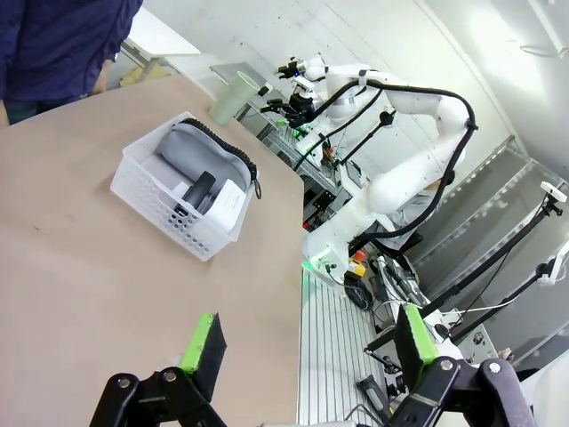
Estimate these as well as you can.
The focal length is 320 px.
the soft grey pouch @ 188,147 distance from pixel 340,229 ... 604 mm.
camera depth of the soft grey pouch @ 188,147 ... 594 mm.
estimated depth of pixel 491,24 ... 2034 mm.
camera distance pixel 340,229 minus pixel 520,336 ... -1245 mm.
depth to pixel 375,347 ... 750 mm.
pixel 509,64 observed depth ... 2281 mm.
